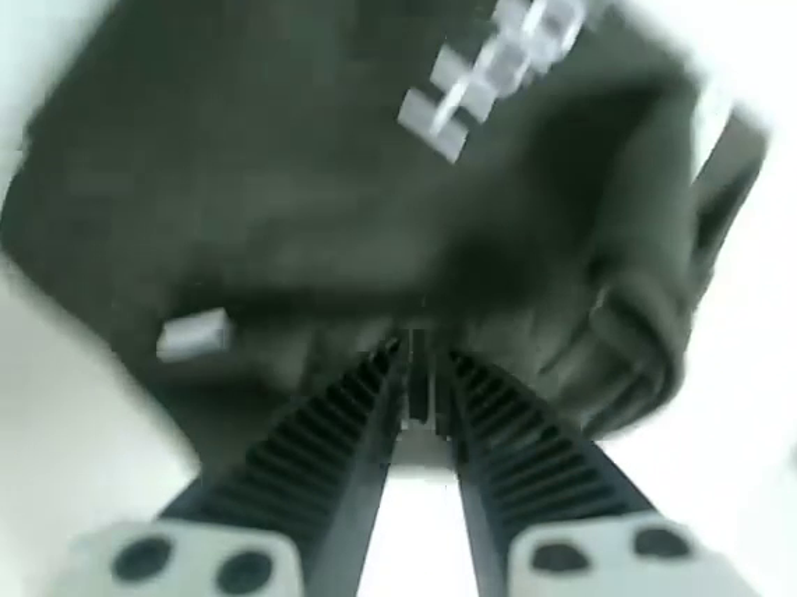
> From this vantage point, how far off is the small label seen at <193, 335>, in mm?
184mm
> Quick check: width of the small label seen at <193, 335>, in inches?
0.5in
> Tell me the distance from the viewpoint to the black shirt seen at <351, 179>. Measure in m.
0.177m
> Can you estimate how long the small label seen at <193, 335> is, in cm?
2.2cm
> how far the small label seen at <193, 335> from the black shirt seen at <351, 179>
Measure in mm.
65mm
